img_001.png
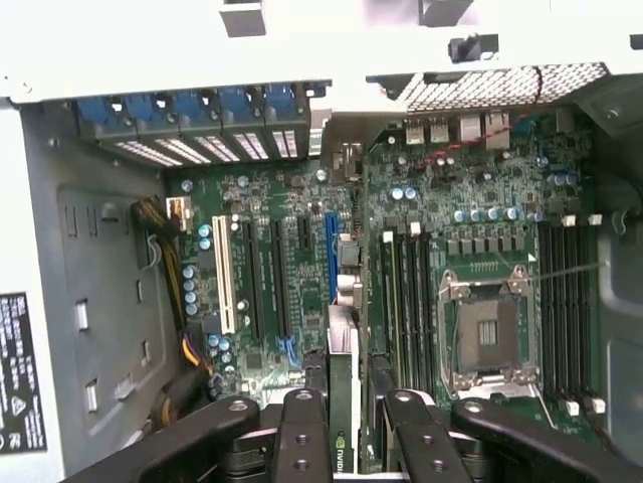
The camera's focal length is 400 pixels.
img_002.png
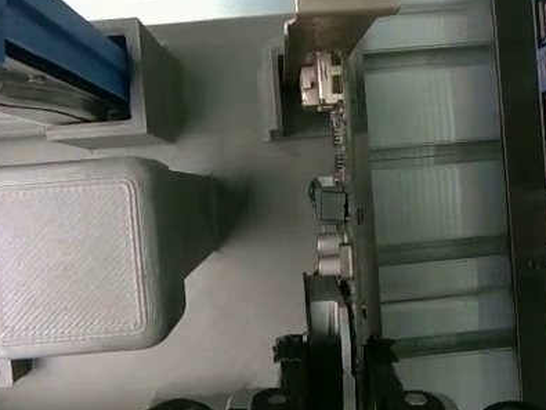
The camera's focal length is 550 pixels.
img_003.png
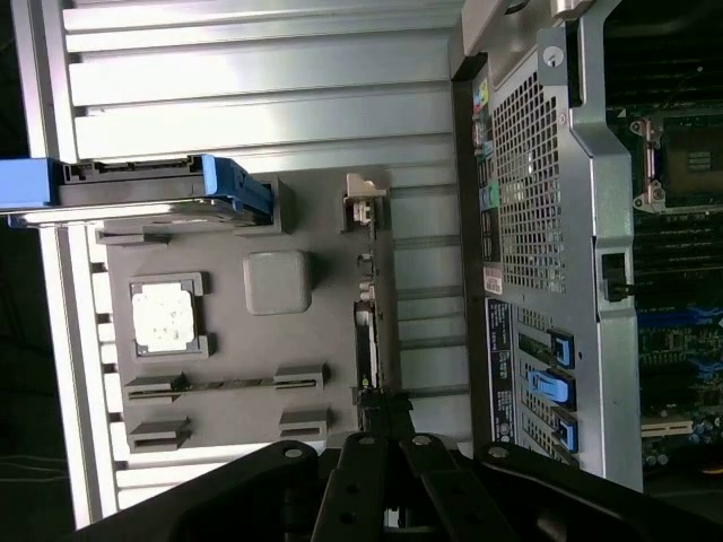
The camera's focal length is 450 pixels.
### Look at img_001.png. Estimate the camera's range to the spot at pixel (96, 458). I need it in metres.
I'd say 0.180m.

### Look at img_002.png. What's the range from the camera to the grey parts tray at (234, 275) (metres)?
It's roughly 0.220m from the lens.

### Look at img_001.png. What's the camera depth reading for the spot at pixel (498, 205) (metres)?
About 0.302m from the camera.

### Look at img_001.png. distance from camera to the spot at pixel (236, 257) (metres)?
0.296m from the camera.

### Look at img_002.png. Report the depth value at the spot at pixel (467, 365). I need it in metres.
Looks like 0.223m.

